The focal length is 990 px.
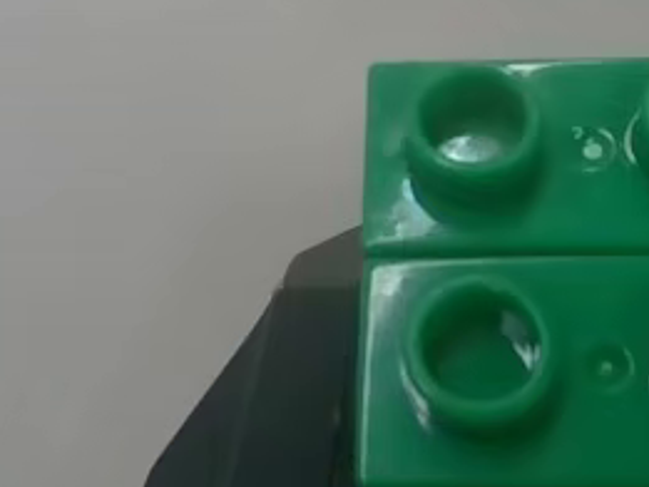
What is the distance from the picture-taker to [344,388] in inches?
2.75

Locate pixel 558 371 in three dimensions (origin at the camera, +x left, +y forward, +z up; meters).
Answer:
(-0.016, 0.066, -0.009)

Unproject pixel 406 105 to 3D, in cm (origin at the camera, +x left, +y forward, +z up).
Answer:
(-0.6, 7.6, 1.1)

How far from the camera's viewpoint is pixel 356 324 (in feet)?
0.245

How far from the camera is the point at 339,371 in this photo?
0.233ft

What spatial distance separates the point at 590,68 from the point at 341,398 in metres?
0.032

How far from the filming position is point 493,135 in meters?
0.077

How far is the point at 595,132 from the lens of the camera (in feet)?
0.241

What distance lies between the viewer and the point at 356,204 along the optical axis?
0.344ft

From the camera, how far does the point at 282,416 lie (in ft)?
0.221

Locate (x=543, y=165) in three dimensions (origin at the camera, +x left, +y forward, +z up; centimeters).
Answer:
(-1.7, 7.3, 0.6)

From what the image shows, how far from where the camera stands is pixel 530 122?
0.072m

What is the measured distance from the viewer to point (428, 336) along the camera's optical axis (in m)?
0.068
